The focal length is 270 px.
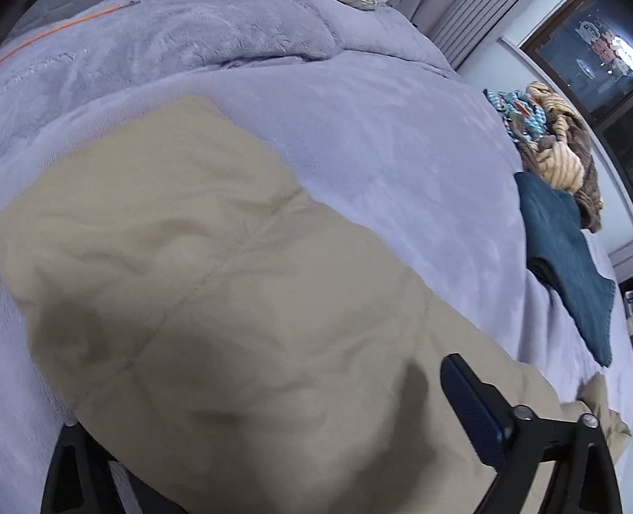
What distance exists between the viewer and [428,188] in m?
0.202

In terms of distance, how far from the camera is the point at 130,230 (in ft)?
0.297

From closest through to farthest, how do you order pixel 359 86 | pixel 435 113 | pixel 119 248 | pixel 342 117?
1. pixel 119 248
2. pixel 342 117
3. pixel 359 86
4. pixel 435 113

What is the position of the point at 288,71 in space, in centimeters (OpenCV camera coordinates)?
(-2.5, -15.9, 19.2)

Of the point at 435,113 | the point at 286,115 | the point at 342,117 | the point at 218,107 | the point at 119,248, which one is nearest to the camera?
the point at 119,248

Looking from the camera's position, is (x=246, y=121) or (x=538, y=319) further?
(x=538, y=319)

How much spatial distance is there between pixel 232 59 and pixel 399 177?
0.295 meters

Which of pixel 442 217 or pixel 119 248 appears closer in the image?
pixel 119 248

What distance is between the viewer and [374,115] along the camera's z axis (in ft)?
0.705

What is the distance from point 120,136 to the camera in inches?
4.06

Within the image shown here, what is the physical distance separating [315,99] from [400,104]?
0.114 metres

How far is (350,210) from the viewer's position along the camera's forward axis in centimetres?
15.7

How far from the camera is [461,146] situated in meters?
0.272

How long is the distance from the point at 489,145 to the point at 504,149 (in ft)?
0.261

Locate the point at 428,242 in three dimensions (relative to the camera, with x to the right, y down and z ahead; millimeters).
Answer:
(75, -11, 173)

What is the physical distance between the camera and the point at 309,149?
16.3 centimetres

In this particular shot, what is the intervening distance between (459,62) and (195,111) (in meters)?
1.670

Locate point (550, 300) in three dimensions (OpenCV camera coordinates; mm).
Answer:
(292, 49, 245)

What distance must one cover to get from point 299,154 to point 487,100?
670 mm

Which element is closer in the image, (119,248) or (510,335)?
(119,248)

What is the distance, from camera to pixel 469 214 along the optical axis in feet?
0.697

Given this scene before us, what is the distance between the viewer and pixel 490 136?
35.6 centimetres

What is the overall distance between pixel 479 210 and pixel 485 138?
0.212 m
